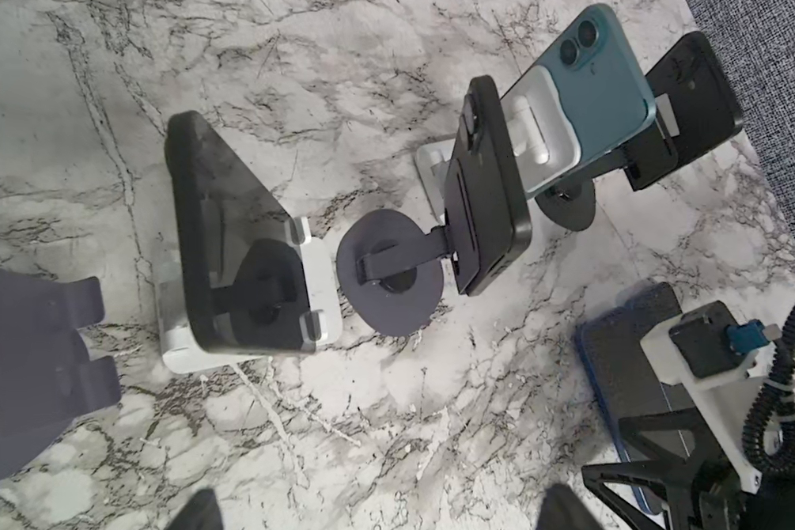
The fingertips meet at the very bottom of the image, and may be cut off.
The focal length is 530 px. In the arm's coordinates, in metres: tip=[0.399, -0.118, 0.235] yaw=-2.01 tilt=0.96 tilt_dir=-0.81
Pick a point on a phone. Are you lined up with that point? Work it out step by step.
Phone: at (237, 232)
Spot straight below the gripper: (173, 478)
Error right in the picture ≈ -0.010 m, ignoring height (the point only appears right of the landing spot because of the viewpoint)
Error up in the picture ≈ 0.078 m
Picture right, in the arm's axes = (cos(yaw), sin(yaw)) = (cos(-2.01), sin(-2.01)) = (-0.425, -0.905)
Picture up, in the arm's axes = (-sin(yaw), cos(yaw)) = (0.905, -0.425)
Move = error right × picture right + error up × picture up = -0.010 × (-0.425, -0.905) + 0.078 × (0.905, -0.425) = (0.075, -0.024) m
New position = tip + move = (0.399, -0.118) + (0.075, -0.024) = (0.474, -0.142) m
Length of the move = √(0.075² + (-0.024)²) = 0.079 m
Lined up (within 0.02 m)? 0.079 ≥ 0.02, so no
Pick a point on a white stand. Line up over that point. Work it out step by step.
White stand: at (174, 354)
Spot straight below the gripper: (173, 478)
Error right in the picture ≈ -0.009 m
Error up in the picture ≈ 0.057 m
Picture right, in the arm's axes = (cos(yaw), sin(yaw)) = (cos(-2.01), sin(-2.01)) = (-0.425, -0.905)
Picture up, in the arm's axes = (-sin(yaw), cos(yaw)) = (0.905, -0.425)
Move = error right × picture right + error up × picture up = -0.009 × (-0.425, -0.905) + 0.057 × (0.905, -0.425) = (0.055, -0.016) m
New position = tip + move = (0.399, -0.118) + (0.055, -0.016) = (0.454, -0.134) m
Length of the move = √(0.055² + (-0.016)²) = 0.057 m
Lined up before moving (within 0.02 m)? 0.057 ≥ 0.02, so no
